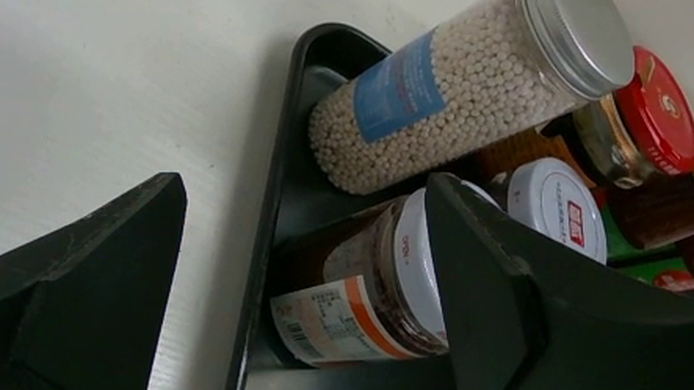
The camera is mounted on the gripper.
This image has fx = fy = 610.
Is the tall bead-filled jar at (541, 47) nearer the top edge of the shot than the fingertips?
Yes.
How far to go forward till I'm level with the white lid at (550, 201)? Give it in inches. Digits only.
2.4
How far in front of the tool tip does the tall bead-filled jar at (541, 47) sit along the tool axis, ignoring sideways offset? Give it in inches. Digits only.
3.1
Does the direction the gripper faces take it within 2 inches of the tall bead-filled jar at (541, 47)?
No.
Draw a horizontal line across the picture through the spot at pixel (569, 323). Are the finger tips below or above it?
Above.
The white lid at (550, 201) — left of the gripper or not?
No.
